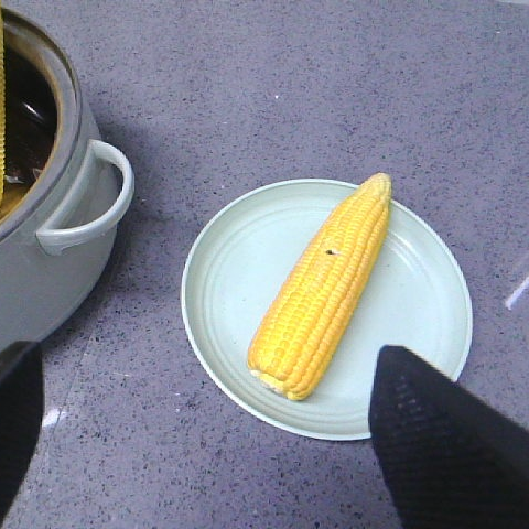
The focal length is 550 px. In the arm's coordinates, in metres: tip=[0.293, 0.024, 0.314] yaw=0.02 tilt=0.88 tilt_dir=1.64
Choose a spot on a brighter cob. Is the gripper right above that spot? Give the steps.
Brighter cob: at (302, 330)
Spot straight below the gripper: (229, 495)
Error right in the picture ≈ 0.047 m
Error up in the picture ≈ 0.088 m
Picture right, in the arm's axes = (cos(yaw), sin(yaw)) = (cos(0.02), sin(0.02)) = (1.000, 0.020)
Picture up, in the arm's axes = (-sin(yaw), cos(yaw)) = (-0.020, 1.000)
Move = error right × picture right + error up × picture up = 0.047 × (1.000, 0.020) + 0.088 × (-0.020, 1.000) = (0.045, 0.089) m
Target = tip + move = (0.293, 0.024) + (0.045, 0.089) = (0.338, 0.113) m
Length of the move = √(0.045² + 0.089²) = 0.100 m
Lined up (within 0.02 m)? 0.100 ≥ 0.02, so no
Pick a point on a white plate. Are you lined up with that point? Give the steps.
White plate: at (414, 305)
Spot straight below the gripper: (229, 495)
Error right in the picture ≈ 0.132 m
Error up in the picture ≈ 0.123 m
Picture right, in the arm's axes = (cos(yaw), sin(yaw)) = (cos(0.02), sin(0.02)) = (1.000, 0.020)
Picture up, in the arm's axes = (-sin(yaw), cos(yaw)) = (-0.020, 1.000)
Move = error right × picture right + error up × picture up = 0.132 × (1.000, 0.020) + 0.123 × (-0.020, 1.000) = (0.130, 0.126) m
Target = tip + move = (0.293, 0.024) + (0.130, 0.126) = (0.423, 0.150) m
Length of the move = √(0.130² + 0.126²) = 0.181 m
Lined up (within 0.02 m)? 0.181 ≥ 0.02, so no
